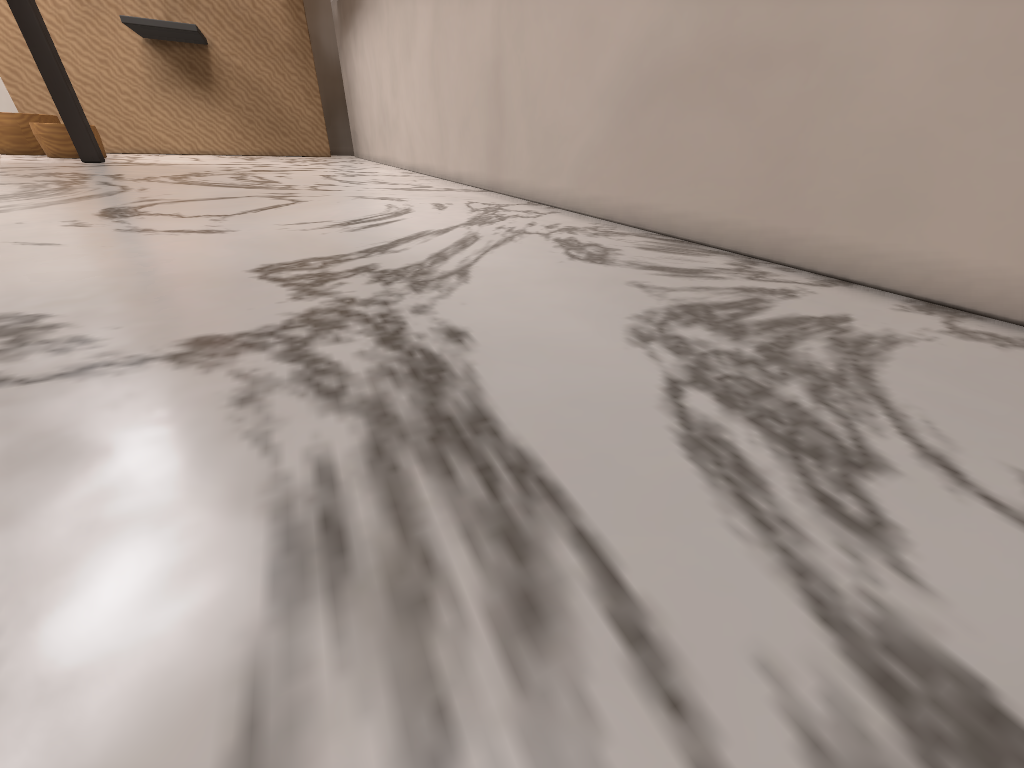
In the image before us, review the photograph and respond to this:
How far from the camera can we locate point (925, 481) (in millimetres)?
148

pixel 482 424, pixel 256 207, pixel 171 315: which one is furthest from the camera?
pixel 256 207

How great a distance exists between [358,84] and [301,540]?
2.871 meters

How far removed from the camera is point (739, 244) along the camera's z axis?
1.517 feet

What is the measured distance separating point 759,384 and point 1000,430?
0.317 feet

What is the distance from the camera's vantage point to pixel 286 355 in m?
0.219

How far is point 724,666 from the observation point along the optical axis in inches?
3.65

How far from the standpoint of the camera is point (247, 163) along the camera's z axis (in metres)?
1.824

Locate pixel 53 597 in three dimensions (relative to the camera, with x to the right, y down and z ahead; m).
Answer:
(-0.119, 0.055, 0.102)

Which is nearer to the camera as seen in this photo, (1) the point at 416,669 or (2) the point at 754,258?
(1) the point at 416,669

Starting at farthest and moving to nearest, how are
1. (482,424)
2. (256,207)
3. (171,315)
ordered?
1. (256,207)
2. (171,315)
3. (482,424)

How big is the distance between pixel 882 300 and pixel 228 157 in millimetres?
3047

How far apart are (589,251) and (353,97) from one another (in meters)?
2.804

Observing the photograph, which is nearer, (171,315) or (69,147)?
(171,315)

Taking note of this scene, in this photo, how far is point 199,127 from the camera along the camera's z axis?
239.9cm

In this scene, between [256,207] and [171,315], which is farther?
[256,207]

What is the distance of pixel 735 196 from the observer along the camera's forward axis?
1.492ft

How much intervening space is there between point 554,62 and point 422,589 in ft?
2.806

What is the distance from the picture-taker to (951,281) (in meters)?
0.315

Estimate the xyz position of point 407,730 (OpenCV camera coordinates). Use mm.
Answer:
(-21, 71, 81)

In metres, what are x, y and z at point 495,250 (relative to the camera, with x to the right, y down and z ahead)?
(-0.019, -0.153, 0.453)

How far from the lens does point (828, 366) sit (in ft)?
0.742

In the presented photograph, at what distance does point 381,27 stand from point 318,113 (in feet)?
4.320
